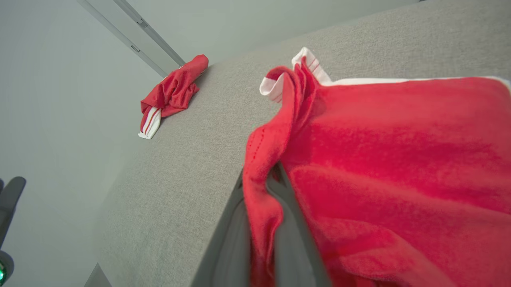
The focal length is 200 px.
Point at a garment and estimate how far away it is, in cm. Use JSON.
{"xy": [167, 100], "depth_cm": 39.6}
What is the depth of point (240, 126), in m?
0.253
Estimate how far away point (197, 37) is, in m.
0.755
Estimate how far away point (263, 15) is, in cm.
57.5
